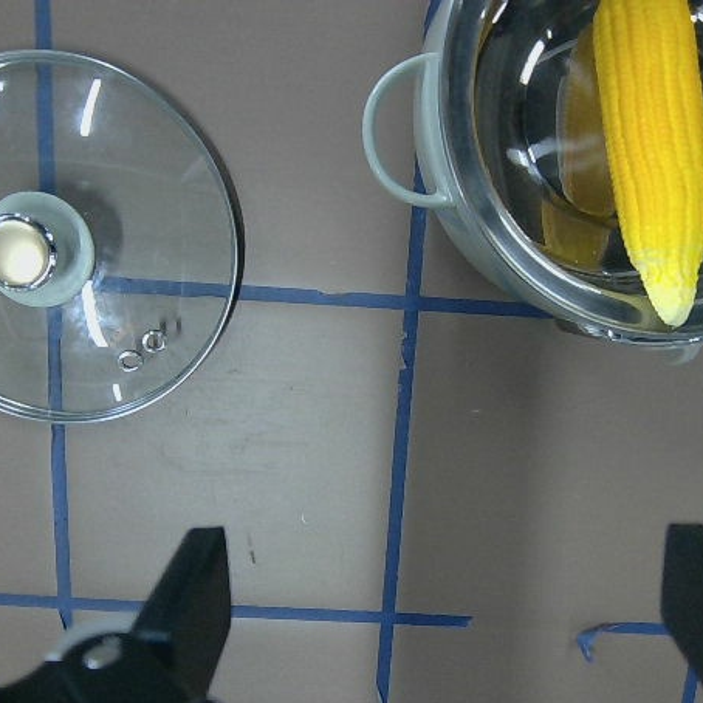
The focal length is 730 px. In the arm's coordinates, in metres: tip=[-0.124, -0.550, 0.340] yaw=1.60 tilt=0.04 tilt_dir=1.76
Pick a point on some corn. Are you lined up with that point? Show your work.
Corn: at (643, 37)
Going straight down, the gripper lands at: (399, 328)
Error right in the image ≈ 0.121 m
Error up in the image ≈ 0.158 m
Image right, in the arm's axes = (cos(yaw), sin(yaw)) = (cos(1.60), sin(1.60)) = (-0.029, 1.000)
Image up, in the arm's axes = (-sin(yaw), cos(yaw)) = (-1.000, -0.029)
Move = error right × image right + error up × image up = 0.121 × (-0.029, 1.000) + 0.158 × (-1.000, -0.029) = (-0.162, 0.116) m
New position = tip + move = (-0.124, -0.550) + (-0.162, 0.116) = (-0.286, -0.434) m
Length of the move = √((-0.162)² + 0.116²) = 0.199 m
Lined up (within 0.02 m)? 0.199 ≥ 0.02, so no
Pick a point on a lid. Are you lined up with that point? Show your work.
Lid: at (64, 220)
Going straight down, the gripper lands at: (399, 328)
Error right in the image ≈ -0.200 m
Error up in the image ≈ 0.076 m
Image right, in the arm's axes = (cos(yaw), sin(yaw)) = (cos(1.60), sin(1.60)) = (-0.029, 1.000)
Image up, in the arm's axes = (-sin(yaw), cos(yaw)) = (-1.000, -0.029)
Move = error right × image right + error up × image up = -0.200 × (-0.029, 1.000) + 0.076 × (-1.000, -0.029) = (-0.070, -0.202) m
New position = tip + move = (-0.124, -0.550) + (-0.070, -0.202) = (-0.194, -0.752) m
Length of the move = √((-0.070)² + (-0.202)²) = 0.214 m
Lined up (within 0.02 m)? 0.214 ≥ 0.02, so no
